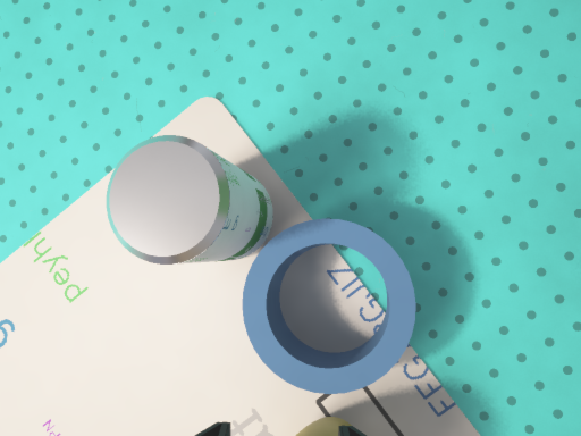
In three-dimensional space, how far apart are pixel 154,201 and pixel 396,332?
160 mm
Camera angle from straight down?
10 deg
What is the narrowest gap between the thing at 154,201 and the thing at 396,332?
9 mm
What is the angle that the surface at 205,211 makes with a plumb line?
90 deg
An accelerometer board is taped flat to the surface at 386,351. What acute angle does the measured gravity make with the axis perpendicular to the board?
0 deg
